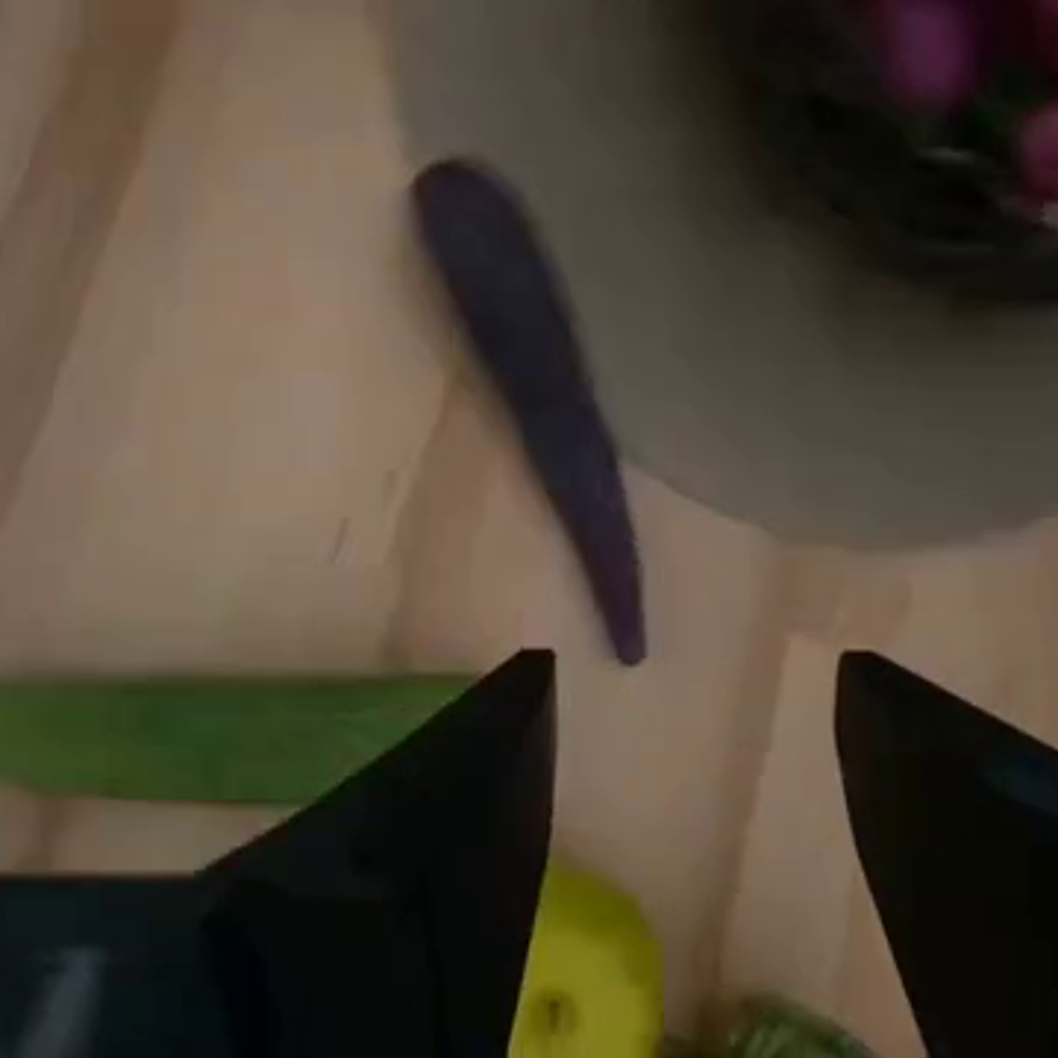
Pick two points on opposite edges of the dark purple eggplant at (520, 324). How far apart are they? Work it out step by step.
True size ~ 14.1 cm
Edge pixels: (445, 163), (639, 578)
Apparent size = sqrt((639 - 445)**2 + (578 - 163)**2) = 458 px
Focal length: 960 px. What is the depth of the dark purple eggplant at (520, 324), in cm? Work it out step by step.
Depth = focal length * true size / apparent size = 960 * 14.1 / 458 = 29.6 cm
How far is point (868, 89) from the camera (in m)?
0.30
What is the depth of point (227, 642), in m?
0.28
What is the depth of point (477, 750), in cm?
7.7
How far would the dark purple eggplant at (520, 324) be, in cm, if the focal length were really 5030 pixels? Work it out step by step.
Depth = focal length * true size / apparent size = 5030 * 14.1 / 458 = 154.9 cm
